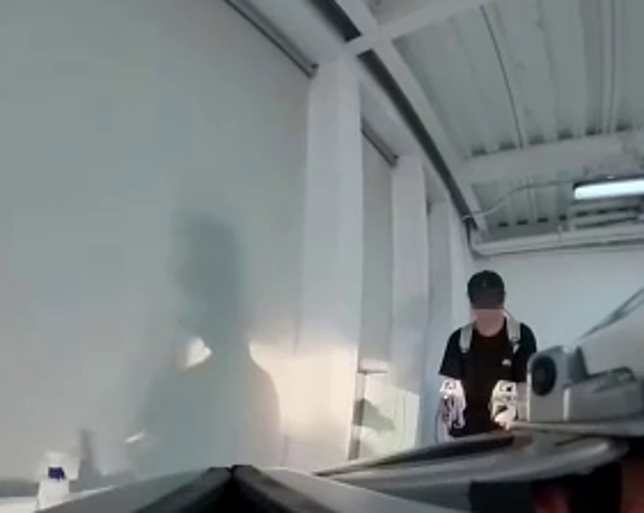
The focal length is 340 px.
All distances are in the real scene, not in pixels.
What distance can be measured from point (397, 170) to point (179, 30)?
5.552 ft

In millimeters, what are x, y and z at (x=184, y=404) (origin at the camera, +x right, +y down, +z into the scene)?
(-349, 388, 800)

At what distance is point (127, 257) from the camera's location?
0.729 m

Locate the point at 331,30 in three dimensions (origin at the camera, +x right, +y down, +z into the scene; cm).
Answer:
(8.6, -105.4, 154.1)

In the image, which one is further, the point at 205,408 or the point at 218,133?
the point at 218,133

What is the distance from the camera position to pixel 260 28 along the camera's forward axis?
138.1 cm

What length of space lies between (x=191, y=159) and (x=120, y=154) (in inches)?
9.16

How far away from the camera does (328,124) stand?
61.23 inches

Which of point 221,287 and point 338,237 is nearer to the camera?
point 221,287

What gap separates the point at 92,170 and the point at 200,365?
58.0cm

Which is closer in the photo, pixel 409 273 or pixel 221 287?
pixel 221 287

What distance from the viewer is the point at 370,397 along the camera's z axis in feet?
6.449

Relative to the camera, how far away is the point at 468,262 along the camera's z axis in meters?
3.352

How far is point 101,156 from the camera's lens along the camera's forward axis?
0.707 meters

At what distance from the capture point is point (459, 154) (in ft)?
8.853

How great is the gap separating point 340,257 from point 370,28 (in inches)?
43.23

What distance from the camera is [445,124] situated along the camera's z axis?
248.2 centimetres
